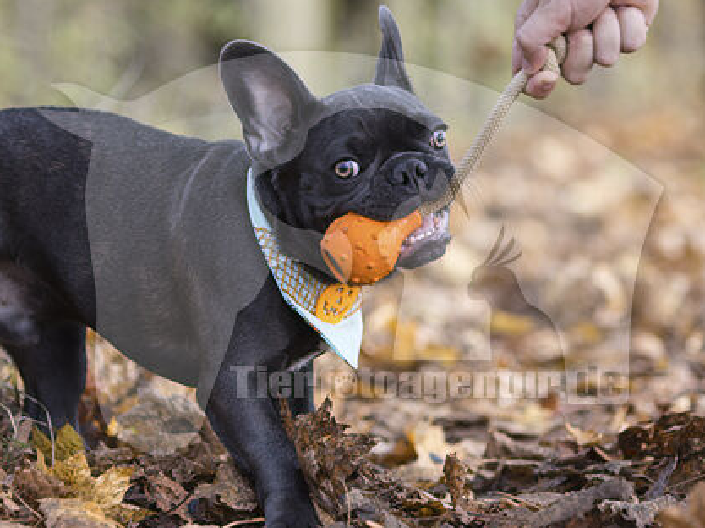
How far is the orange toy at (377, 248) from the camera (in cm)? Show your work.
Endpoints: (327, 227), (419, 227)
Physical span ≈ 24.8 cm
Span in the image = 419 - 327 = 92 px
Focal length ≈ 1010 px
Distance = focal length * physical span / span in the image = 1010 * 24.8 / 92 = 272.3 cm
